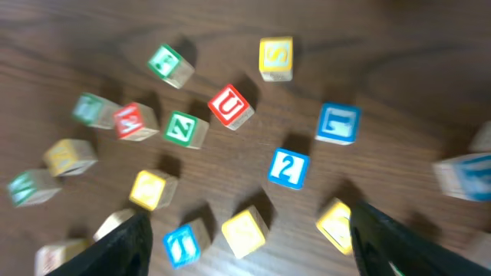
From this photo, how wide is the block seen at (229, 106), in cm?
About 3.7 centimetres.

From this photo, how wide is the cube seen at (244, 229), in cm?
About 3.7 centimetres.

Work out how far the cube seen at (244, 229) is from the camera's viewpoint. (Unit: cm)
About 21.8 centimetres.

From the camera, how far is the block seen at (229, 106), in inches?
About 9.2 inches.

